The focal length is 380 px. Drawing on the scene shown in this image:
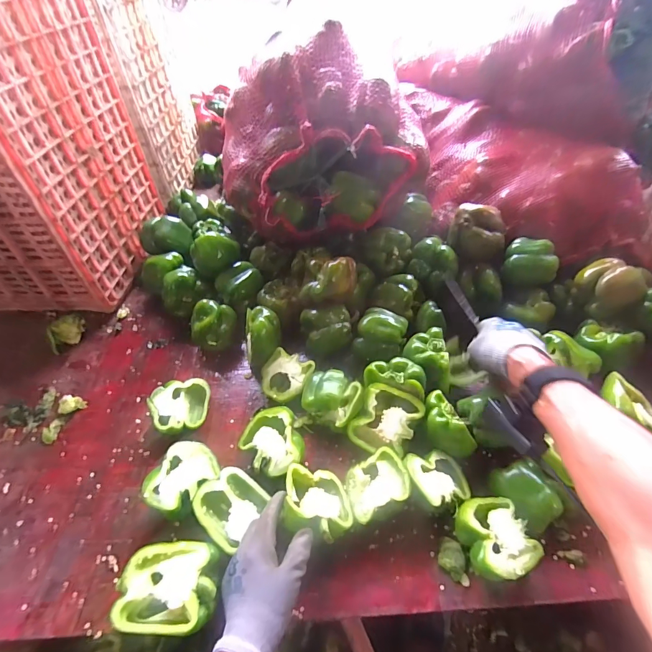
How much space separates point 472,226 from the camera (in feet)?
2.085

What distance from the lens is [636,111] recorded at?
2.317ft

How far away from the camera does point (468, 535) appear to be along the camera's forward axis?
0.426 m

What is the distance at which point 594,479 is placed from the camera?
302 millimetres

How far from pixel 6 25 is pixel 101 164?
22.4 cm

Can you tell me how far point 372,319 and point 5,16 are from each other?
2.262 ft

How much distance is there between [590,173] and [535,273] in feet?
0.668

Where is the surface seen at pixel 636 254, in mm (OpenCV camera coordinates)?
(633, -147, 770)

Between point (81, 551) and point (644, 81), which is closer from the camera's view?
point (81, 551)

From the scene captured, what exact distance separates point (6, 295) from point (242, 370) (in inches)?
19.96

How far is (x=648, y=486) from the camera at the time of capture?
264 mm

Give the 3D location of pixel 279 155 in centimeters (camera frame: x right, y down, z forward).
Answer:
(-7.9, -28.8, 63.8)

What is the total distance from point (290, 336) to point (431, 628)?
1.803ft

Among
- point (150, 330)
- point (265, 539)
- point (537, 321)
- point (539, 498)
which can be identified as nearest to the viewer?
point (265, 539)

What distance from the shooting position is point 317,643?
1.913 ft

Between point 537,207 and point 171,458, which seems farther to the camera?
point 537,207

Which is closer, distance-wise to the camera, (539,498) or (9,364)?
(539,498)

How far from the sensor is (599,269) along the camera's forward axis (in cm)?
60.6

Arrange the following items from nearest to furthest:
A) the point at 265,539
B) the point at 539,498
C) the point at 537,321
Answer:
1. the point at 265,539
2. the point at 539,498
3. the point at 537,321

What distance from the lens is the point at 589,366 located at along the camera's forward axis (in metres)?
0.536

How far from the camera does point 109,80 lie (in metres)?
0.772

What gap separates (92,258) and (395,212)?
1.858 ft

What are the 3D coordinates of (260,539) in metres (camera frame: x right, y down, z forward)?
(-0.068, 0.224, 0.397)
